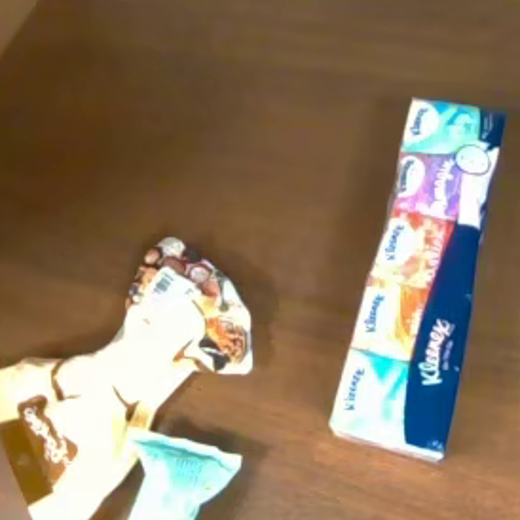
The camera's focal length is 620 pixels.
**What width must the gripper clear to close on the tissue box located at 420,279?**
approximately 7.1 cm

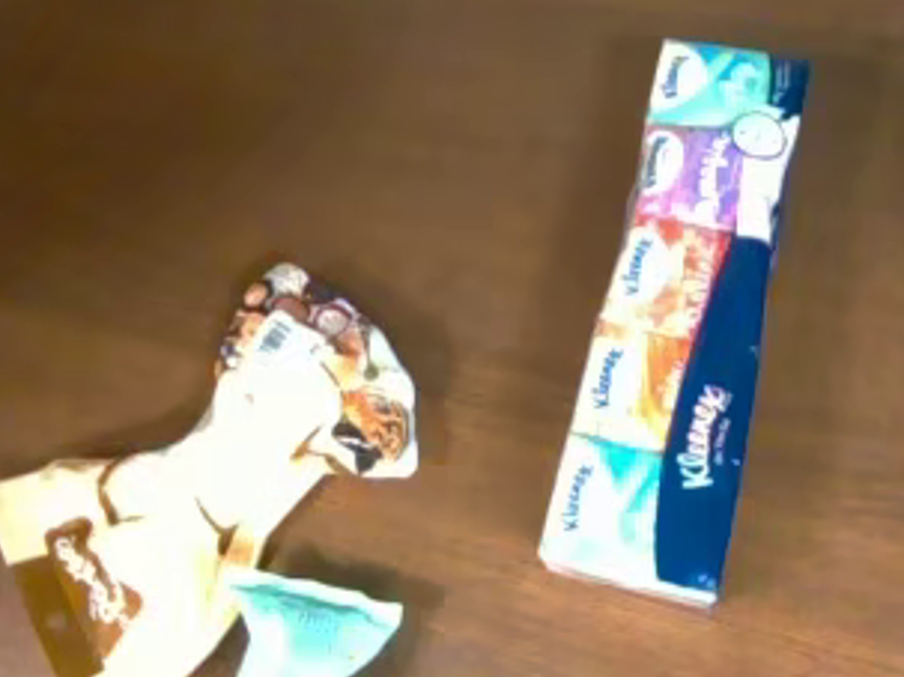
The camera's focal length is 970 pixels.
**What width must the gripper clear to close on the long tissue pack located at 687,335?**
approximately 7.0 cm

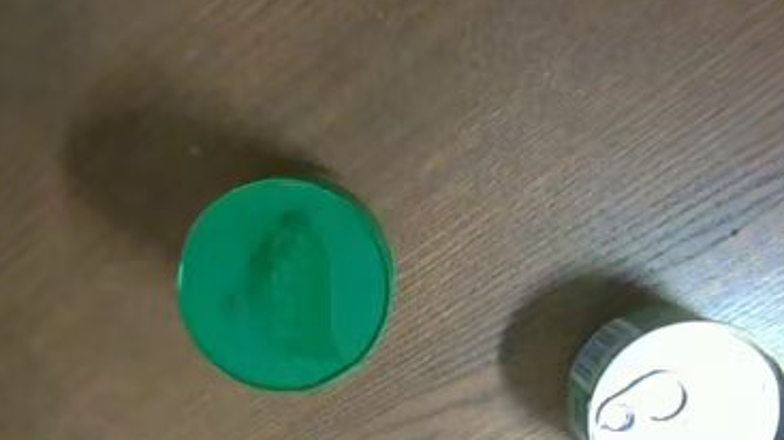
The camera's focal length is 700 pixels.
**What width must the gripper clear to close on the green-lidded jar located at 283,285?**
approximately 6.5 cm

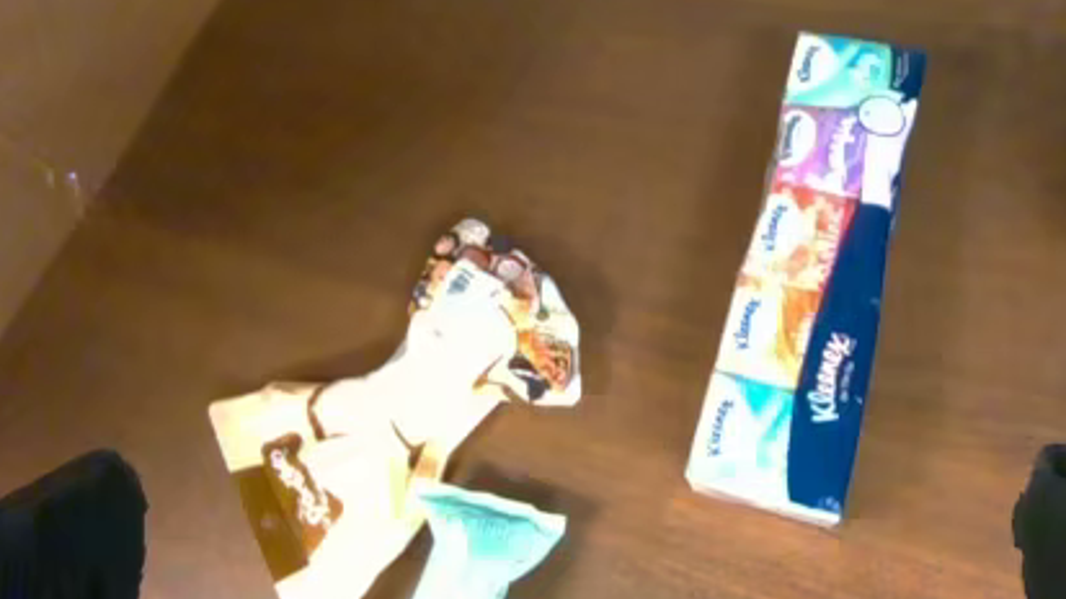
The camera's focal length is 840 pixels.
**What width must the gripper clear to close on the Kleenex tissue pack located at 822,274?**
approximately 6.9 cm

